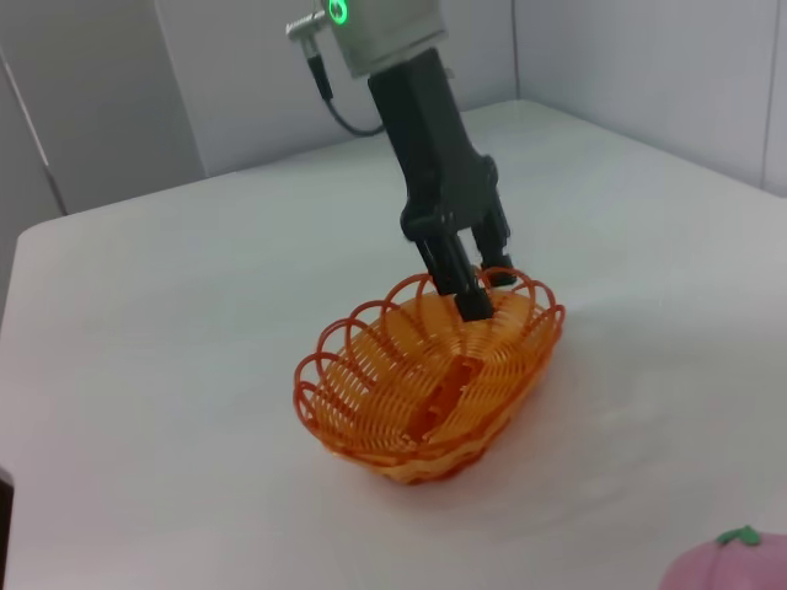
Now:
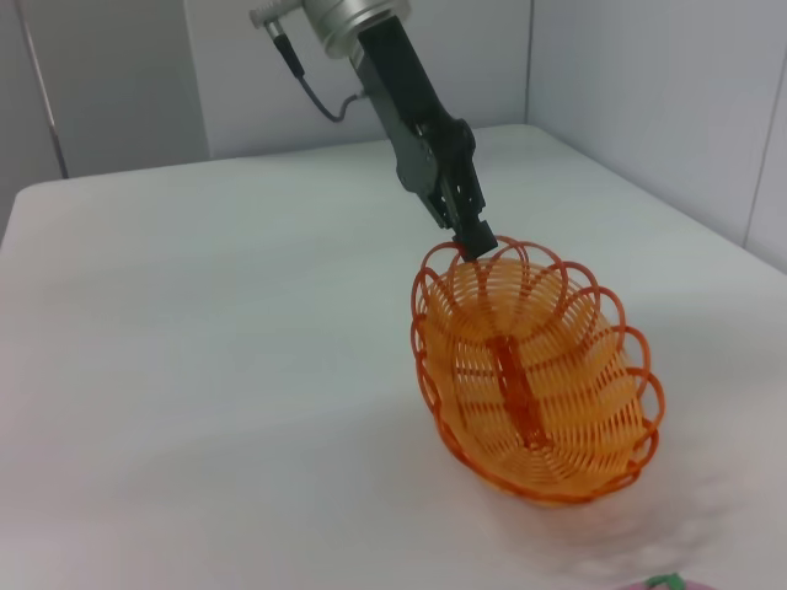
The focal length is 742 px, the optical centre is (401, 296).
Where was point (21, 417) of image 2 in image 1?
[47, 456]
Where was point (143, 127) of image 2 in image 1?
[135, 155]
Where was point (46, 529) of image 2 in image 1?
[85, 565]
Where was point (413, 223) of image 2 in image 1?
hidden
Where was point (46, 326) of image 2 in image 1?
[61, 362]
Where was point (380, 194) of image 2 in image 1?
[381, 187]
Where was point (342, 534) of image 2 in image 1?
[388, 532]
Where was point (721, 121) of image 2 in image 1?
[719, 62]
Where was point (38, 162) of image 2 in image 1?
[35, 203]
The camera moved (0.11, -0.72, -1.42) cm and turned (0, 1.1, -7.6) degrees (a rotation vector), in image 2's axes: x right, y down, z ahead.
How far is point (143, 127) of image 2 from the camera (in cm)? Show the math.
Match in image 1: (135, 155)
Lens distortion: small
Without the rotation = (135, 155) rotated by (0, -1.1, 7.6) degrees = (140, 119)
Parallax in y = 119 - 127 = -8 px, too small to triangulate
Estimated depth ≈ 104.2 cm
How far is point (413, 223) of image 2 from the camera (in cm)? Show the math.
Match in image 1: hidden, so can't triangulate
Estimated depth ≈ 68.6 cm
